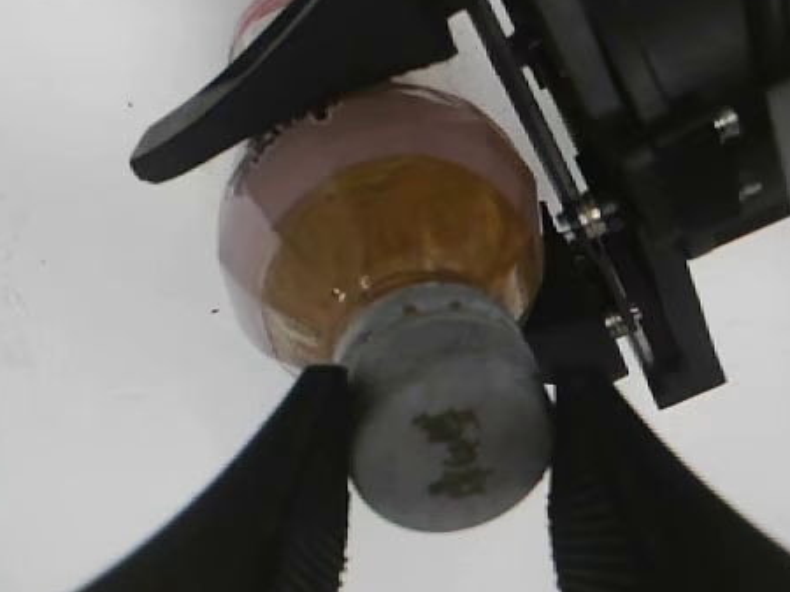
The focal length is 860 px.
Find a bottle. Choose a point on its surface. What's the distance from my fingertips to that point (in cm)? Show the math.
Where the fingertips would meet: pixel (454, 436), depth ~ 12.1 cm
Bottle: pixel (381, 225), depth ~ 13.7 cm
Ahead = object depth - fingertip depth = 13.7 - 12.1 = 1.6 cm
Right of the fingertips ~ -1.2 cm
Down from the fingertips ~ -3.0 cm
Distance = sqrt(ahead**2 + right**2 + down**2) = sqrt(1.6**2 + (-1.2)**2 + (-3.0)**2) = 3.6 cm
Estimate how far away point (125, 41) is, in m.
0.29
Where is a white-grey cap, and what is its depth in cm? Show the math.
Pixel: (452, 424)
Edges: (431, 283), (461, 529)
Size in the image = sqrt((461 - 431)**2 + (529 - 283)**2) = 248 px
Actual size ~ 3.4 cm
Distance from the camera = focal length * actual size / size in the image = 860 * 3.4 / 248 = 11.8 cm
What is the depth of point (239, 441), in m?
0.36
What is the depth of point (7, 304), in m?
0.31
